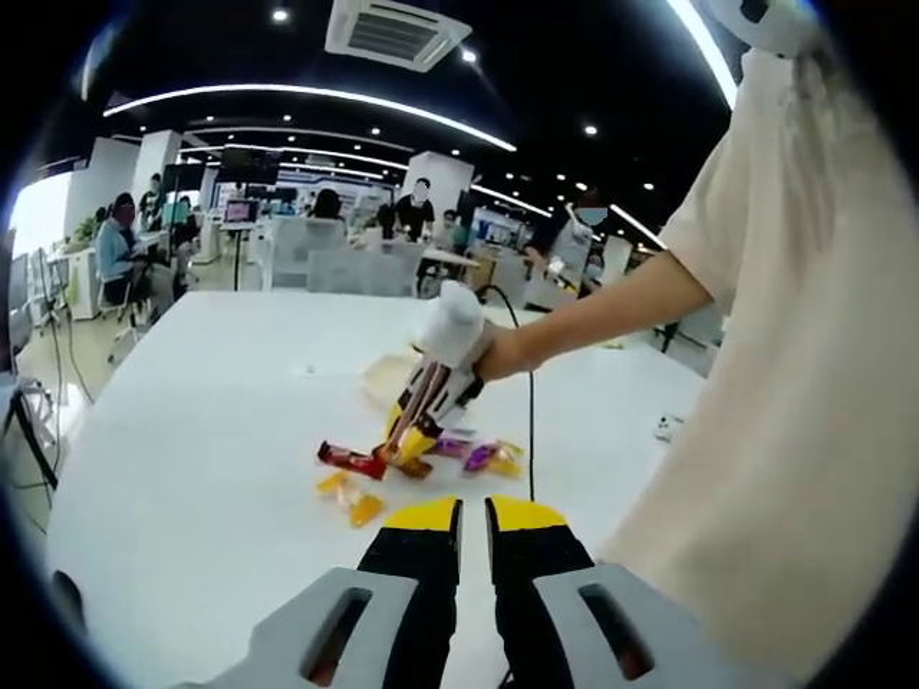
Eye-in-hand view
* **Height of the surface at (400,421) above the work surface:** 0.091 meters.
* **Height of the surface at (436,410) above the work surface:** 0.133 meters.
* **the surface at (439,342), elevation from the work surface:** 0.213 meters.
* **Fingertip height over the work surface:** 0.226 meters.
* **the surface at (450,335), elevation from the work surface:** 0.222 meters.
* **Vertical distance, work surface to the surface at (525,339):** 0.224 meters.
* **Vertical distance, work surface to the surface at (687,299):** 0.329 meters.
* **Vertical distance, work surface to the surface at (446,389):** 0.157 meters.
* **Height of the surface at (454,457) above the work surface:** 0.000 meters.
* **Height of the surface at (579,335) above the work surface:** 0.247 meters.
